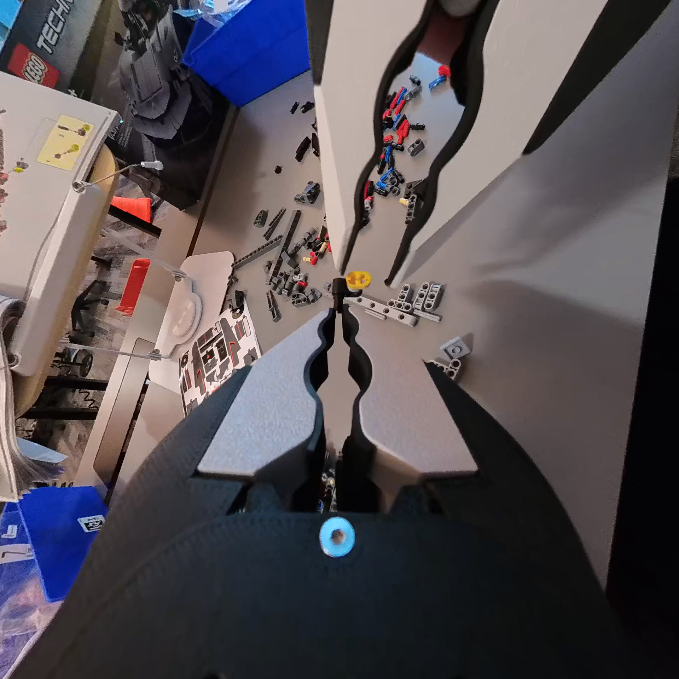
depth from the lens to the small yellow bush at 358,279 13.3 cm
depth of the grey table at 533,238 20.8 cm
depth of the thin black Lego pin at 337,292 13.9 cm
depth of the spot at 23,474 31.0 cm
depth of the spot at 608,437 16.2 cm
